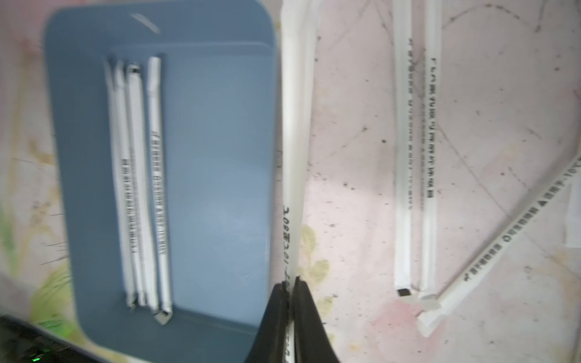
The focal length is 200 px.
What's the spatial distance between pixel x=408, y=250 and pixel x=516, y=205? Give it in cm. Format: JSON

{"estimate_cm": 7.7}

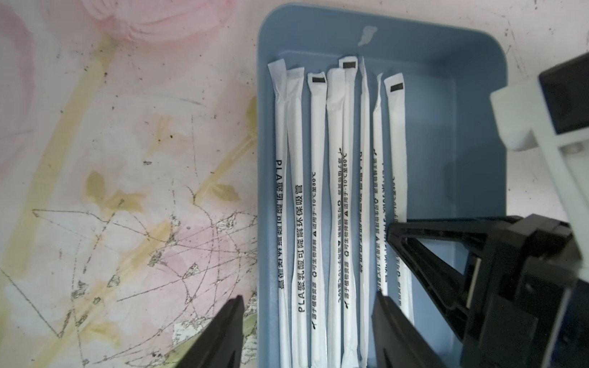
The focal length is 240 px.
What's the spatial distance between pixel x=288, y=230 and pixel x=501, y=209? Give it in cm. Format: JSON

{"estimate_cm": 16.2}

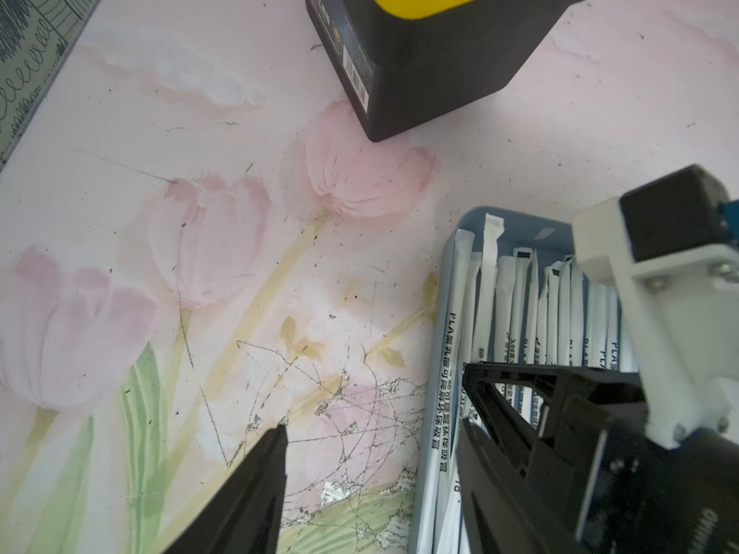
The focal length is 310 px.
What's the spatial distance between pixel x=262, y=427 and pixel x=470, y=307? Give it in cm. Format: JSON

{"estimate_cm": 17.4}

